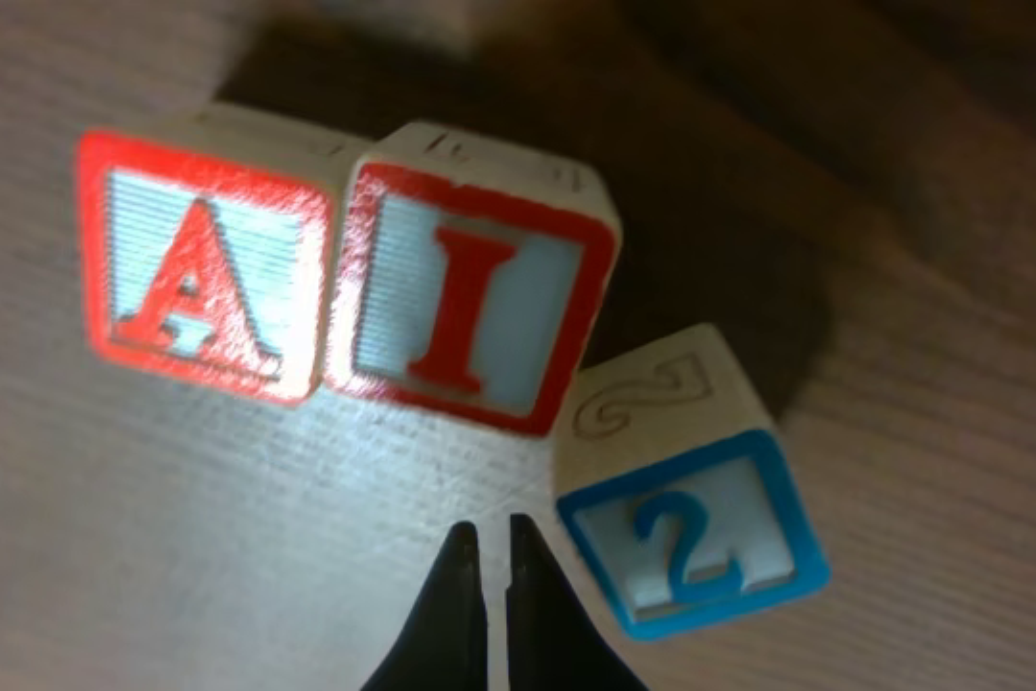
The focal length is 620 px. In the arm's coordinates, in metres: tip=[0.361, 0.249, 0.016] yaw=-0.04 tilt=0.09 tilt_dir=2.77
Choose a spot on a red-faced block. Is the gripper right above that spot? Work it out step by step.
Red-faced block: pixel (213, 185)
Where the gripper would land: (485, 474)
Error right in the picture ≈ -0.027 m
Error up in the picture ≈ 0.058 m
Picture right, in the arm's axes = (cos(yaw), sin(yaw)) = (cos(-0.04), sin(-0.04)) = (0.999, -0.040)
Picture up, in the arm's axes = (-sin(yaw), cos(yaw)) = (0.040, 0.999)
Move = error right × picture right + error up × picture up = -0.027 × (0.999, -0.040) + 0.058 × (0.040, 0.999) = (-0.025, 0.059) m
Goal = tip + move = (0.361, 0.249) + (-0.025, 0.059) = (0.336, 0.308) m
Length of the move = √((-0.025)² + 0.059²) = 0.064 m
Lined up (within 0.02 m)? 0.064 ≥ 0.02, so no
